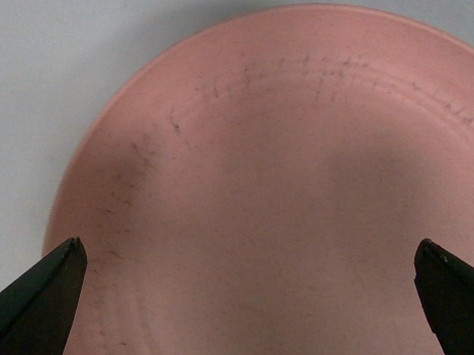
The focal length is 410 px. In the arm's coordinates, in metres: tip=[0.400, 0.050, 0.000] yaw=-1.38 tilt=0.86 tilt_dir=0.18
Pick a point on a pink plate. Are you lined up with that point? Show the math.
Pink plate: at (251, 197)
Spot straight below the gripper: (221, 264)
Offset right in the image ≈ 0.014 m
Offset up in the image ≈ 0.029 m
Image right, in the arm's axes = (cos(yaw), sin(yaw)) = (cos(-1.38), sin(-1.38)) = (0.190, -0.982)
Image up, in the arm's axes = (-sin(yaw), cos(yaw)) = (0.982, 0.190)
Move = offset right * image right + offset up * image up = 0.014 * (0.190, -0.982) + 0.029 * (0.982, 0.190) = (0.031, -0.008) m
Target = tip + move = (0.400, 0.050) + (0.031, -0.008) = (0.431, 0.042) m
Length of the move = sqrt(0.031^2 + (-0.008)^2) = 0.032 m
Lined up (within 0.02 m)? 0.032 >= 0.02, so no
